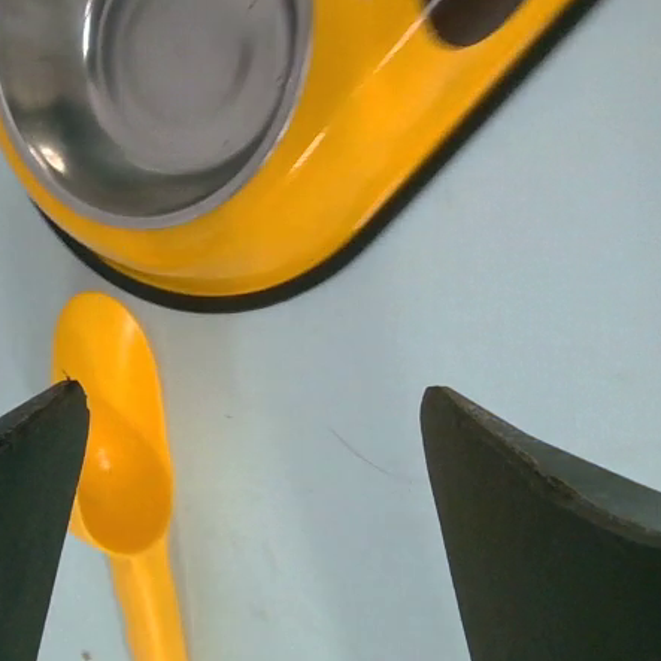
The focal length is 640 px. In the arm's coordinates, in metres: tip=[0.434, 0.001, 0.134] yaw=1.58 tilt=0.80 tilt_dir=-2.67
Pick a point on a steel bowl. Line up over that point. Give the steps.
Steel bowl: at (149, 52)
Going straight down, the gripper lands at: (378, 314)
Offset right in the image ≈ -0.103 m
Offset up in the image ≈ 0.109 m
Image right, in the arm's axes = (cos(yaw), sin(yaw)) = (cos(1.58), sin(1.58)) = (-0.009, 1.000)
Image up, in the arm's axes = (-sin(yaw), cos(yaw)) = (-1.000, -0.009)
Move = offset right * image right + offset up * image up = -0.103 * (-0.009, 1.000) + 0.109 * (-1.000, -0.009) = (-0.108, -0.104) m
Goal = tip + move = (0.434, 0.001) + (-0.108, -0.104) = (0.326, -0.103) m
Length of the move = sqrt((-0.108)^2 + (-0.104)^2) = 0.150 m
Already lined up (within 0.02 m)? 0.150 >= 0.02, so no
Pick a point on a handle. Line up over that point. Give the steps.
Handle: at (141, 570)
Going straight down, the gripper lands at: (378, 314)
Offset right in the image ≈ -0.097 m
Offset up in the image ≈ -0.118 m
Image right, in the arm's axes = (cos(yaw), sin(yaw)) = (cos(1.58), sin(1.58)) = (-0.009, 1.000)
Image up, in the arm's axes = (-sin(yaw), cos(yaw)) = (-1.000, -0.009)
Move = offset right * image right + offset up * image up = -0.097 * (-0.009, 1.000) + (-0.118) * (-1.000, -0.009) = (0.119, -0.096) m
Goal = tip + move = (0.434, 0.001) + (0.119, -0.096) = (0.553, -0.095) m
Length of the move = sqrt(0.119^2 + (-0.096)^2) = 0.153 m
Already lined up (within 0.02 m)? 0.153 >= 0.02, so no
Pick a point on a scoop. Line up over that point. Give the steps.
Scoop: at (102, 354)
Going straight down, the gripper lands at: (378, 314)
Offset right in the image ≈ -0.108 m
Offset up in the image ≈ -0.018 m
Image right, in the arm's axes = (cos(yaw), sin(yaw)) = (cos(1.58), sin(1.58)) = (-0.009, 1.000)
Image up, in the arm's axes = (-sin(yaw), cos(yaw)) = (-1.000, -0.009)
Move = offset right * image right + offset up * image up = -0.108 * (-0.009, 1.000) + (-0.018) * (-1.000, -0.009) = (0.019, -0.108) m
Goal = tip + move = (0.434, 0.001) + (0.019, -0.108) = (0.453, -0.107) m
Length of the move = sqrt(0.019^2 + (-0.108)^2) = 0.110 m
Already lined up (within 0.02 m)? 0.110 >= 0.02, so no
